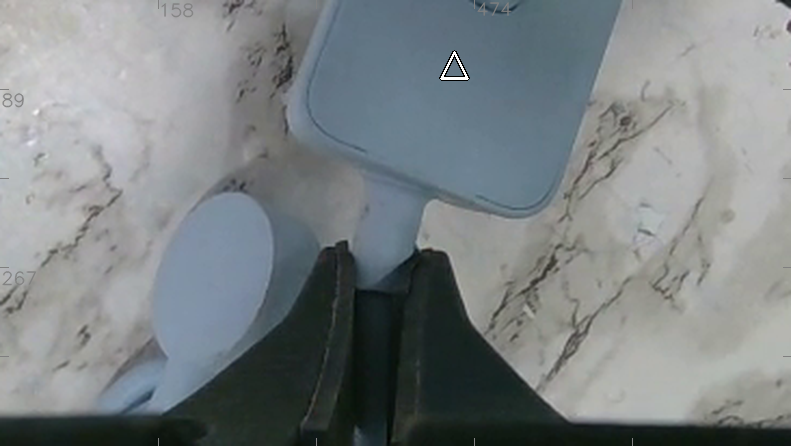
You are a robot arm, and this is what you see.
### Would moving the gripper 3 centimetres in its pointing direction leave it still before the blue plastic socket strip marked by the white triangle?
no

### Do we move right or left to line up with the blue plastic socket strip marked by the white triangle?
right

